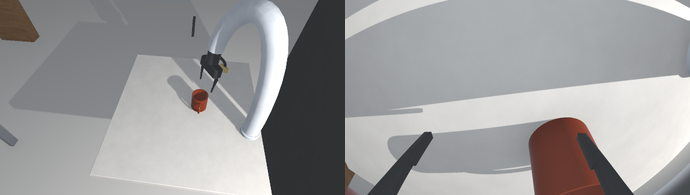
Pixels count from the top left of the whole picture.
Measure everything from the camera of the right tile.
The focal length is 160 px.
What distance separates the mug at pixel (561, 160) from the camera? ~133 millimetres.
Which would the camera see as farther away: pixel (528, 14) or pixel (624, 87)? Pixel (624, 87).
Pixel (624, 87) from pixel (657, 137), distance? ~173 millimetres.
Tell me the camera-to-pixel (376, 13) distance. ~104 millimetres.
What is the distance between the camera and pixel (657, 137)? ~223 millimetres.
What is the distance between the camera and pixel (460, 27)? ~124 millimetres.
